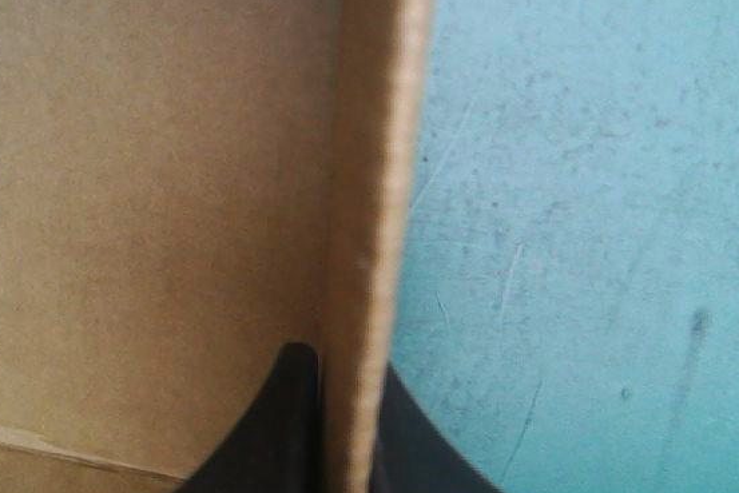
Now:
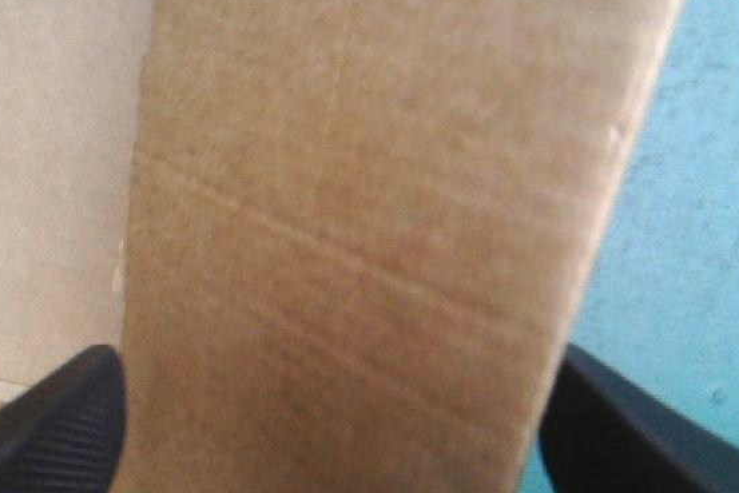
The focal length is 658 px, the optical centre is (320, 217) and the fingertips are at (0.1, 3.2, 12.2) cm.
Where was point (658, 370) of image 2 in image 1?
[577, 373]
